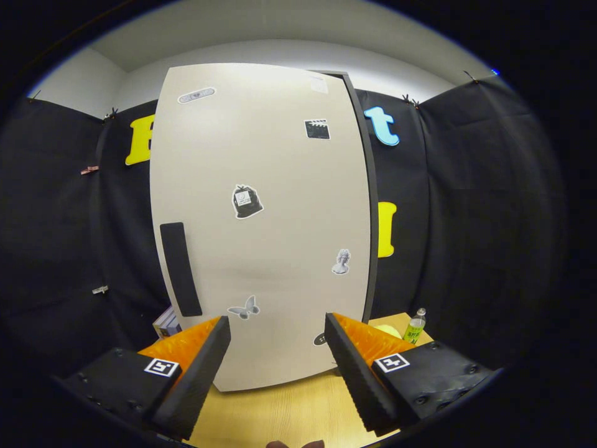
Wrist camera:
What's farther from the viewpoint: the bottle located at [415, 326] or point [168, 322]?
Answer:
The bottle located at [415, 326]
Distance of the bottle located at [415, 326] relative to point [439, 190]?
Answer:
Approx. 74.5 centimetres
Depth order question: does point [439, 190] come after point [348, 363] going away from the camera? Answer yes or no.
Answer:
Yes
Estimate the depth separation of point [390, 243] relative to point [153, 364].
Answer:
Approx. 86.3 centimetres
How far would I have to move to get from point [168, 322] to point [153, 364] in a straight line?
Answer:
Approx. 54.0 centimetres
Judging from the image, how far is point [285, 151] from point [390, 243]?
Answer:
Approx. 82.0 centimetres
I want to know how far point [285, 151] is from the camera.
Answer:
Approx. 27.9 centimetres
